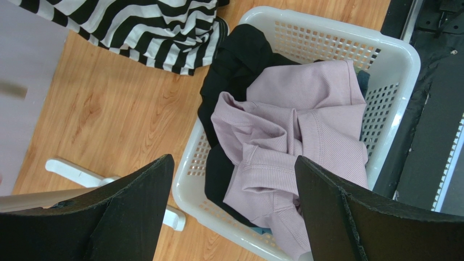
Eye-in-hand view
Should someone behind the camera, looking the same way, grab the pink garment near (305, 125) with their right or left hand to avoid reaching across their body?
right
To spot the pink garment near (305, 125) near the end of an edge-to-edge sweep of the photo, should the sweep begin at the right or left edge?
left
